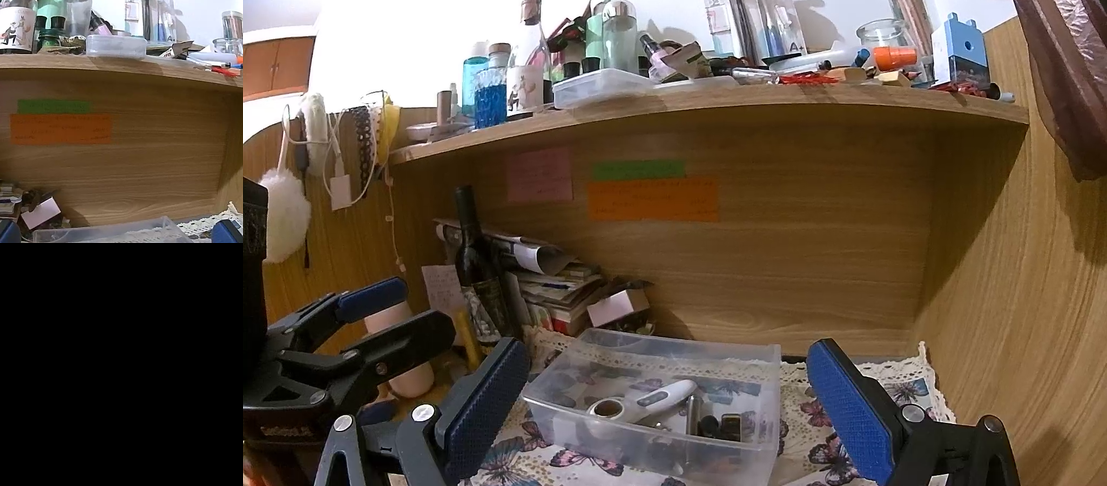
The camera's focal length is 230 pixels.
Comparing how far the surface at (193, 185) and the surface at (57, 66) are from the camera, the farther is the surface at (193, 185).
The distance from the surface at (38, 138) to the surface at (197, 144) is 372 mm.
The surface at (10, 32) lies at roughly 238 mm from the camera.
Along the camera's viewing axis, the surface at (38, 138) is 441 mm out.
